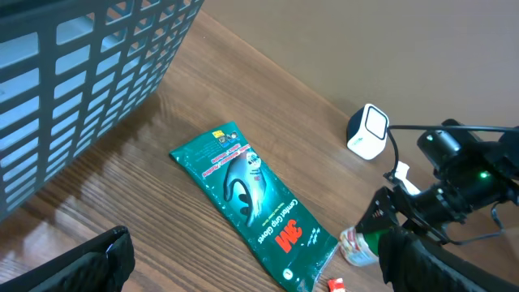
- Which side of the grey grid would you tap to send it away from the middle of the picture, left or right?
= right
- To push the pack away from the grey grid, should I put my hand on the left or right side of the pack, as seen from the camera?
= left
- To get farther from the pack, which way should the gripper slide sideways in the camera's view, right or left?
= left
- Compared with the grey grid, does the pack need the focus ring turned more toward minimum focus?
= no
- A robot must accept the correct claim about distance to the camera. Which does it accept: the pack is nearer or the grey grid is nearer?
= the grey grid is nearer
